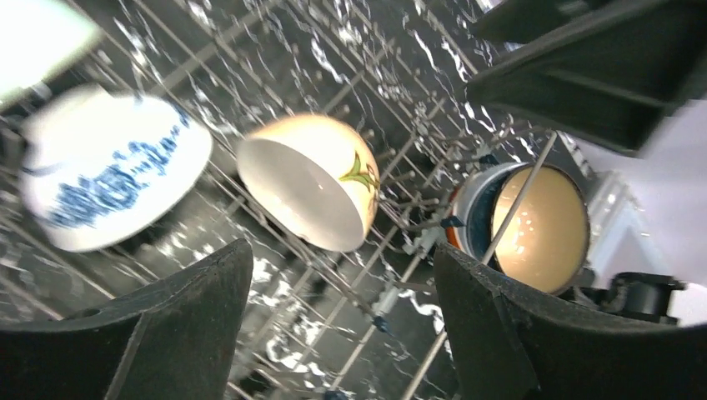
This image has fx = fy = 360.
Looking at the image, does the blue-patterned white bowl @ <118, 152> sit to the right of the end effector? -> No
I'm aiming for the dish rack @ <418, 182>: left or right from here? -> I'm going with right.
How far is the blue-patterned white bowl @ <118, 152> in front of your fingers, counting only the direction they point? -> Roughly 0.062 m.
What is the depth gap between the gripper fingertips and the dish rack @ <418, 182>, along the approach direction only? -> 0.220 m.
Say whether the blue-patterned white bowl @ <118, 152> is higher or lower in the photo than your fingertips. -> The blue-patterned white bowl @ <118, 152> is higher in the photo.
